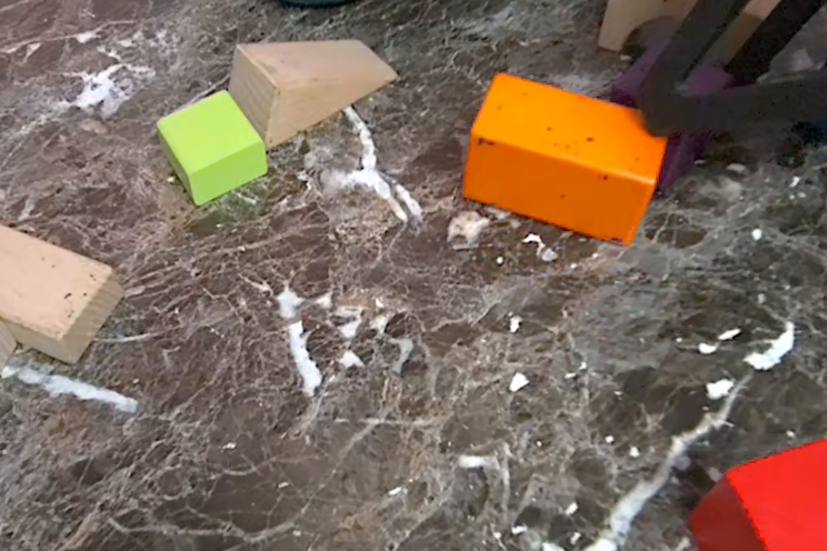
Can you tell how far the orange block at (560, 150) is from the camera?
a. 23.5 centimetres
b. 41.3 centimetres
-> a. 23.5 centimetres
